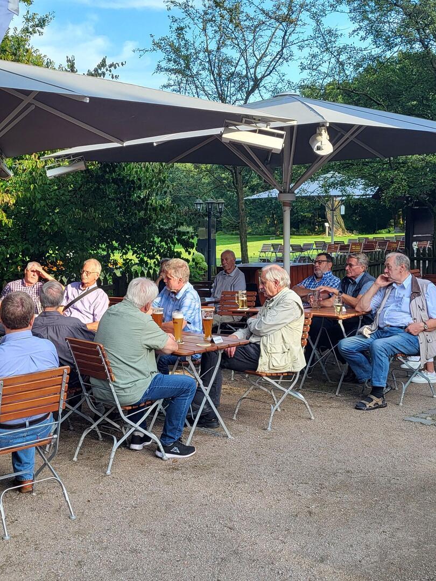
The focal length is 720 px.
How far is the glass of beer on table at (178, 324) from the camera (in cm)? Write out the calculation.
Endpoints: (177, 310), (179, 342)
Actual span ≈ 23.1 cm
Span in the image = √((179 − 177)² + (342 − 310)²) = 32 px
Distance = focal length × actual span ÷ span in the image = 720 × 23.1 ÷ 32 = 519.8 cm
